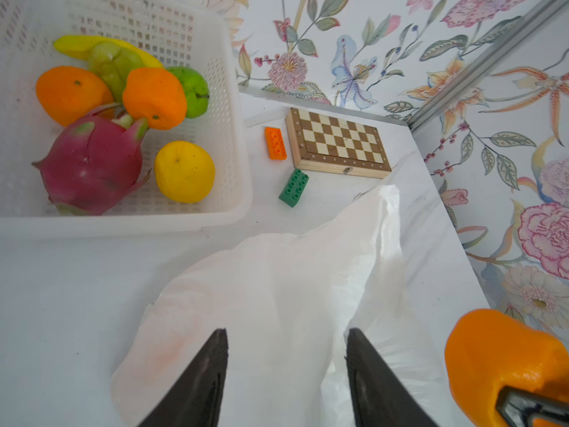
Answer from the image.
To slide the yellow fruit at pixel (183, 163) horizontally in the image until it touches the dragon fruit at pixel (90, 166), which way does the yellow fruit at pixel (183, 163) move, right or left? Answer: left
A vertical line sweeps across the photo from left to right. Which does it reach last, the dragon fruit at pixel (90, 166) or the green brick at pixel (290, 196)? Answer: the green brick
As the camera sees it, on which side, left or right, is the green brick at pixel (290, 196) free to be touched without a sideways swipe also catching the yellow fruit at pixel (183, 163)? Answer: right
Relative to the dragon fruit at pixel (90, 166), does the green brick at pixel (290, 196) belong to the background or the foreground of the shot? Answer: the background
